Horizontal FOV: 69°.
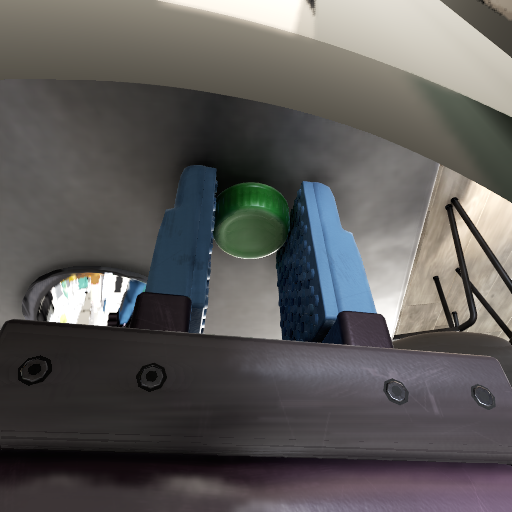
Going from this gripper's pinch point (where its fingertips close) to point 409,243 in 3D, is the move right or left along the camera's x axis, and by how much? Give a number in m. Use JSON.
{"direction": "right", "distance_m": 0.064}

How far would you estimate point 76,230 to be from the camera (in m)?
0.140

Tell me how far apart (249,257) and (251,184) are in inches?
1.04

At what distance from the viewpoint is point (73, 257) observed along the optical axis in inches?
5.95

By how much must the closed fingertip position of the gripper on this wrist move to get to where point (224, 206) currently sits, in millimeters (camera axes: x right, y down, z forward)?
(-8, -2, -14)

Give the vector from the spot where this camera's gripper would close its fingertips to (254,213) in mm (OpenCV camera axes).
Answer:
(2, 0, -15)

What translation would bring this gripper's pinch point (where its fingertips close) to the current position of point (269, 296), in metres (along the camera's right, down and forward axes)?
(0.009, 0.033, 0.043)

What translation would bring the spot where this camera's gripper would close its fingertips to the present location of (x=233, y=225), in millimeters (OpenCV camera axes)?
(-5, 4, -11)

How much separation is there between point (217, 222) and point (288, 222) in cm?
2.4

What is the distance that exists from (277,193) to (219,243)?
2.6cm

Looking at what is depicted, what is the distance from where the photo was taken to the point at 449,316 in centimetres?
147.9

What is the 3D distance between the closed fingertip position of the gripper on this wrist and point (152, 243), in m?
0.042

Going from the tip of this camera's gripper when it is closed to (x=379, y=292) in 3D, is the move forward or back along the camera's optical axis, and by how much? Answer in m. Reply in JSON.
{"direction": "forward", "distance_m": 0.043}

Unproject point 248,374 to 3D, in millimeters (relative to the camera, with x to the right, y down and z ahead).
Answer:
(-1, 20, 64)

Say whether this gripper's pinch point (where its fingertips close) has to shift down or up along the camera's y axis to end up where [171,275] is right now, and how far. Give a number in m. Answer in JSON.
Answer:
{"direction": "down", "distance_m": 0.018}

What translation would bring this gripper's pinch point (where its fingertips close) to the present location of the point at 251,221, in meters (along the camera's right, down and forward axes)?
(0.001, 0.003, -0.012)

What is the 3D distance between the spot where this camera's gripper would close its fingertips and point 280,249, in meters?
0.017

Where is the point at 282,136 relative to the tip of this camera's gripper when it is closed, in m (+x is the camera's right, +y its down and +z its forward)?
(0.010, -0.023, -0.018)

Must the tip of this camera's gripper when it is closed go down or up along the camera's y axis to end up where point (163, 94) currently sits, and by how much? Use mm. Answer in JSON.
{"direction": "up", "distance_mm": 31}

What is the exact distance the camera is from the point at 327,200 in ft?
0.370
